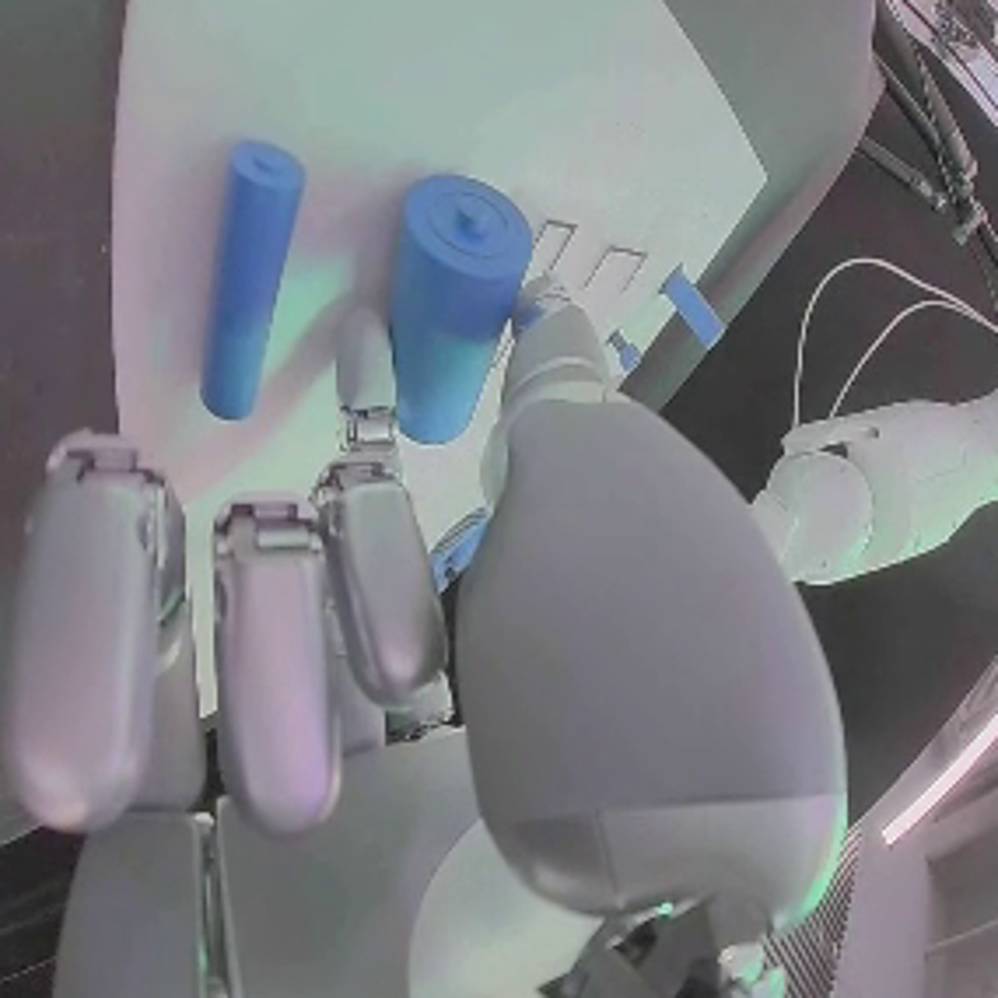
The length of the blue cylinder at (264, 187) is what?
Probably 0.047 m.
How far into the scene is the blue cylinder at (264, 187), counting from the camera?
The depth is 0.069 m.
